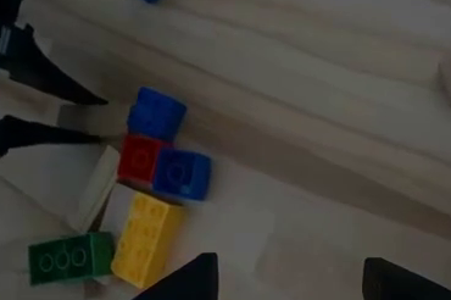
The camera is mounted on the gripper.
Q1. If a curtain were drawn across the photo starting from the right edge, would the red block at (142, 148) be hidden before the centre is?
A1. No.

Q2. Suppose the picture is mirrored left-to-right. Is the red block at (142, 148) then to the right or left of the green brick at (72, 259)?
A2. Left.

